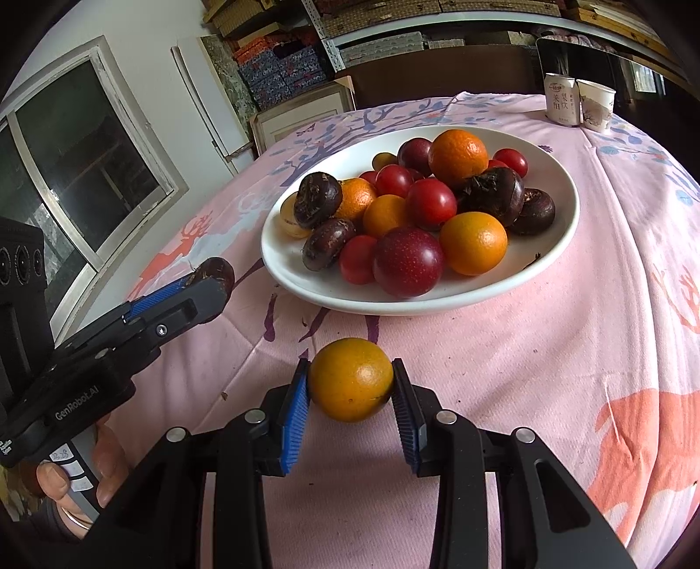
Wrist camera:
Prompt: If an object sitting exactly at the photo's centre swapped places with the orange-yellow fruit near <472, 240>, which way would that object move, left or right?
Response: right

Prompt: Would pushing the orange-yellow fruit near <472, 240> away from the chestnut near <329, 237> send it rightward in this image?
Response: yes

